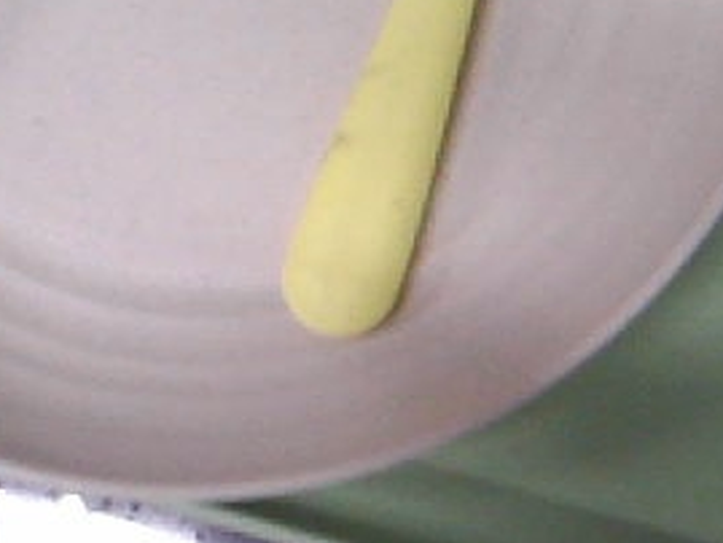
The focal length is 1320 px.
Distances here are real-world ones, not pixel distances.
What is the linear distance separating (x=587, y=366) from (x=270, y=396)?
0.06 metres

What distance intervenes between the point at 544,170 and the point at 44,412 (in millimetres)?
101

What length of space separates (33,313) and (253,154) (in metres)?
0.05

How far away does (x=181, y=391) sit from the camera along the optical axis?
24.0 centimetres

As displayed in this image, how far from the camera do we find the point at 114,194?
0.26 meters

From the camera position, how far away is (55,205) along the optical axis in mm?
256

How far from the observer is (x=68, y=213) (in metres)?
0.26

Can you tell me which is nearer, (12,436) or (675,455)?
(12,436)

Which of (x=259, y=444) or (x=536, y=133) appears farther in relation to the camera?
(x=536, y=133)

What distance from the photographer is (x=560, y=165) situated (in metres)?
0.25

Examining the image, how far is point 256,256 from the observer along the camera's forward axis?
0.25m

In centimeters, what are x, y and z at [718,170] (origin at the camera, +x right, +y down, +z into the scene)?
(6.1, -1.7, 22.6)

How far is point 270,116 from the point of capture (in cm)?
25.6

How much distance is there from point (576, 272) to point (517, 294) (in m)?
0.01

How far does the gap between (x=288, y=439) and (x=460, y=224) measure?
0.178 feet

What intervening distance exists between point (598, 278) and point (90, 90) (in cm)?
10.4

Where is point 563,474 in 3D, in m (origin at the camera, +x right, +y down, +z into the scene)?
(0.038, 0.038, 0.251)

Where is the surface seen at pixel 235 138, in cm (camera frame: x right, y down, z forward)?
(-2.5, -2.6, 25.6)

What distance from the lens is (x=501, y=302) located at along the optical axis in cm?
23.8

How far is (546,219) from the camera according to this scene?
9.62 inches
